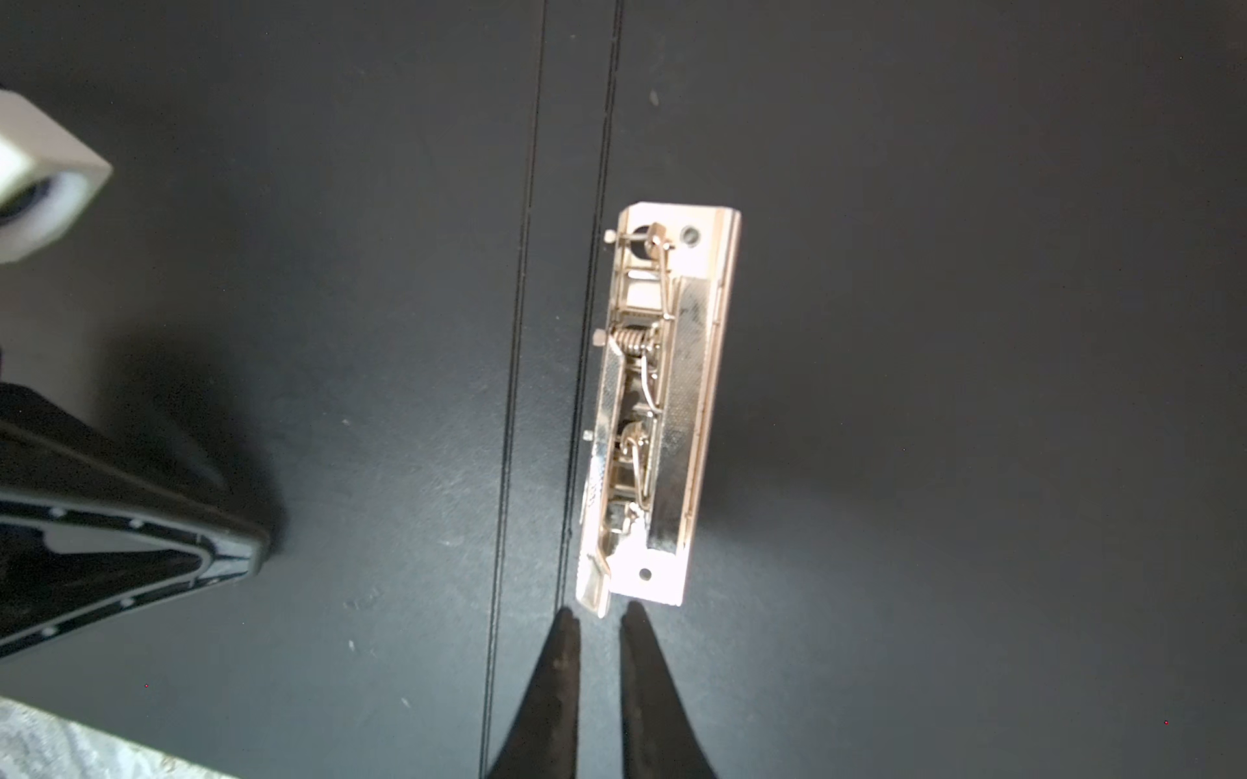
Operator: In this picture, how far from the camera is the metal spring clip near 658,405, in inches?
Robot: That's 5.2 in.
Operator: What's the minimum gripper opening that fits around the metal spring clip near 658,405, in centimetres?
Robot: It measures about 3.4 cm.
